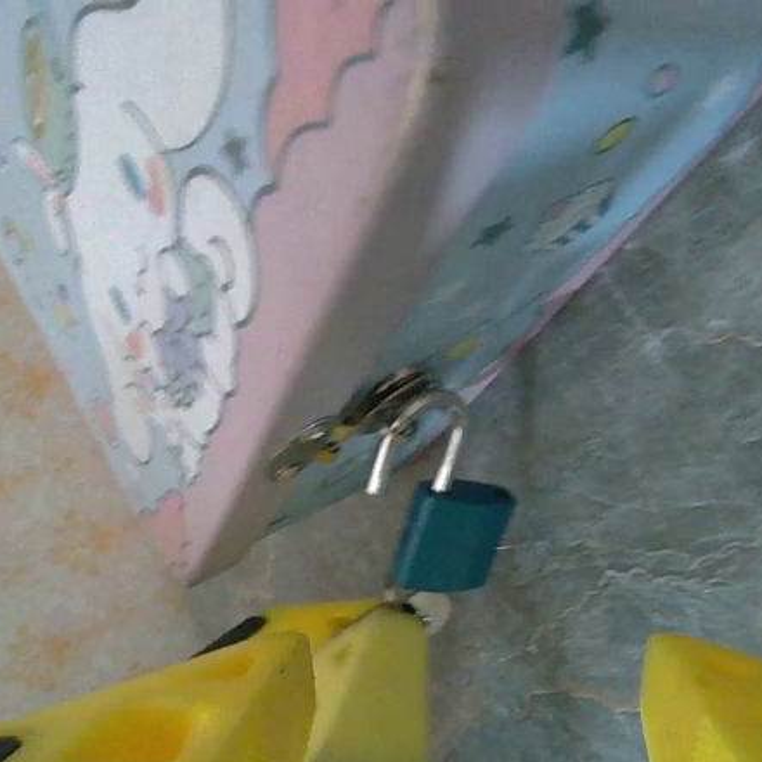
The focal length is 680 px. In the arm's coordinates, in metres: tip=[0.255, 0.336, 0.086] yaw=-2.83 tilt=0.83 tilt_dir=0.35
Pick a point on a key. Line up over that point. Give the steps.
Key: pixel (432, 607)
Spot straight below the gripper: (730, 479)
Error right in the image ≈ -0.048 m
Error up in the image ≈ -0.041 m
Image right, in the arm's axes = (cos(yaw), sin(yaw)) = (cos(-2.83), sin(-2.83)) = (-0.952, -0.307)
Image up, in the arm's axes = (-sin(yaw), cos(yaw)) = (0.307, -0.952)
Move = error right · image right + error up · image up = -0.048 · (-0.952, -0.307) + (-0.041) · (0.307, -0.952) = (0.033, 0.054) m
Goal = tip + move = (0.255, 0.336) + (0.033, 0.054) = (0.288, 0.390) m
Length of the move = √(0.033² + 0.054²) = 0.063 m
Lined up already (within 0.02 m)? 0.063 ≥ 0.02, so no
